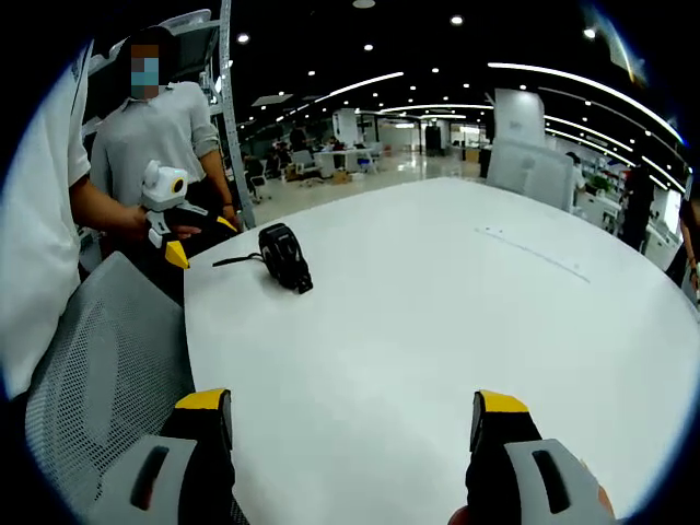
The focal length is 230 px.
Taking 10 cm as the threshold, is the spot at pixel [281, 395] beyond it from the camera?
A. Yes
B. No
A
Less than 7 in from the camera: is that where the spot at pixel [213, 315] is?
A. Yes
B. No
B
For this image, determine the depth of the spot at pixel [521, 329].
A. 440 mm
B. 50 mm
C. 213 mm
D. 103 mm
C
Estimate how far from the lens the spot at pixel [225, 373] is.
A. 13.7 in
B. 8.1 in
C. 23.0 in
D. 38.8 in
B
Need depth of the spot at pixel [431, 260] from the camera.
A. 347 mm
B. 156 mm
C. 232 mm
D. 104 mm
A
